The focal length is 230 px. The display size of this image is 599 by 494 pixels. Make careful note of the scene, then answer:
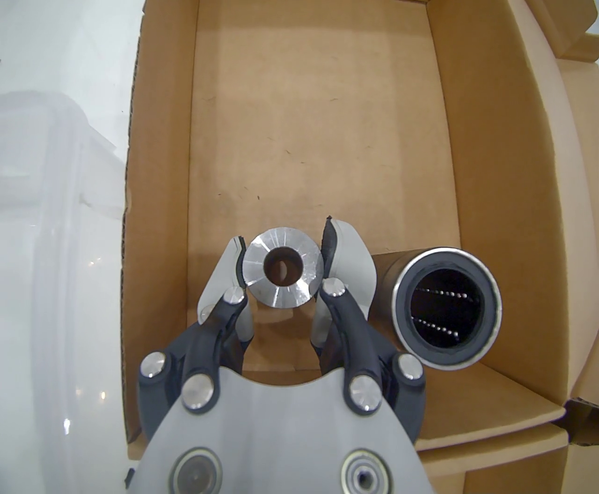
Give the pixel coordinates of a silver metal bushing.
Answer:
(282, 267)

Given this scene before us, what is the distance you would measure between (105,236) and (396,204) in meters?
0.216

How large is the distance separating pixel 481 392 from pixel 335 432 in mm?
126

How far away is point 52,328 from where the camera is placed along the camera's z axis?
5.97 inches

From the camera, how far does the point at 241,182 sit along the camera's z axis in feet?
0.537

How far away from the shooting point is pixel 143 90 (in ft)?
0.350

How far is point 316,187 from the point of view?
0.166 m

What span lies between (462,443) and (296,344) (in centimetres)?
10.1

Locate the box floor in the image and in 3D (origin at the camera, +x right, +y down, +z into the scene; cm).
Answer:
[317, 117], at (1.9, -9.2, 17.0)

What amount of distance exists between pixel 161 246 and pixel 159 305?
3.2cm

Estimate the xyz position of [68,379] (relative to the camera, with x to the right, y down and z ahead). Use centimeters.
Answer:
(-16.4, 10.4, 14.9)

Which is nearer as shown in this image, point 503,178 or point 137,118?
point 137,118

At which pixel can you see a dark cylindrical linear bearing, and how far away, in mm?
(444,314), 110 mm

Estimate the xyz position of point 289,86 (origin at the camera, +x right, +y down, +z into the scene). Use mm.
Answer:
(-2, -118, 171)

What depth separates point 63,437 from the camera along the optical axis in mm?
145

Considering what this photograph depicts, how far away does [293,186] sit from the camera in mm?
165

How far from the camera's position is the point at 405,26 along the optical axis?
0.592ft

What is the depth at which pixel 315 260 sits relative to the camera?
108mm

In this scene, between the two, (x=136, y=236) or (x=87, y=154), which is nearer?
(x=136, y=236)

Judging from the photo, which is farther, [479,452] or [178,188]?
[178,188]
